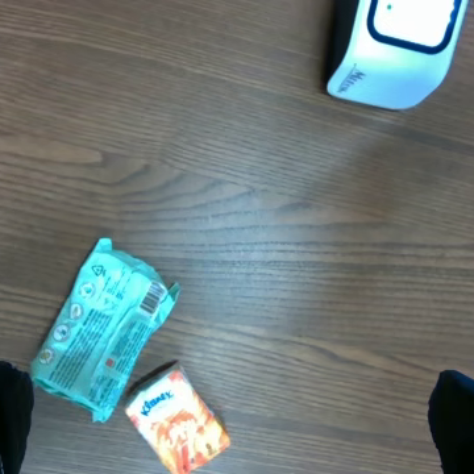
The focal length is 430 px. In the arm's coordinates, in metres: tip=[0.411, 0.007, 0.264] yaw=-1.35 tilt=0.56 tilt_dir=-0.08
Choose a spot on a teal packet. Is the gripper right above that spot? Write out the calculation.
Teal packet: pixel (121, 300)
Where the gripper would land: (167, 303)
Offset right in the image ≈ -0.035 m
Offset up in the image ≈ 0.002 m
Image right, in the arm's axes = (cos(yaw), sin(yaw)) = (cos(-1.35), sin(-1.35)) = (0.219, -0.976)
Image up, in the arm's axes = (-sin(yaw), cos(yaw)) = (0.976, 0.219)
Move = offset right × image right + offset up × image up = -0.035 × (0.219, -0.976) + 0.002 × (0.976, 0.219) = (-0.006, 0.035) m
Goal = tip + move = (0.411, 0.007) + (-0.006, 0.035) = (0.405, 0.042) m
Distance to move = √((-0.006)² + 0.035²) = 0.036 m
Lined up (within 0.02 m)? 0.036 ≥ 0.02, so no
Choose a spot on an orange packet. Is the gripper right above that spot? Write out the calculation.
Orange packet: pixel (177, 423)
Where the gripper would land: (167, 303)
Offset right in the image ≈ 0.009 m
Offset up in the image ≈ -0.091 m
Image right, in the arm's axes = (cos(yaw), sin(yaw)) = (cos(-1.35), sin(-1.35)) = (0.219, -0.976)
Image up, in the arm's axes = (-sin(yaw), cos(yaw)) = (0.976, 0.219)
Move = offset right × image right + offset up × image up = 0.009 × (0.219, -0.976) + (-0.091) × (0.976, 0.219) = (-0.087, -0.029) m
Goal = tip + move = (0.411, 0.007) + (-0.087, -0.029) = (0.324, -0.022) m
Distance to move = √((-0.087)² + (-0.029)²) = 0.092 m
Lined up (within 0.02 m)? 0.092 ≥ 0.02, so no
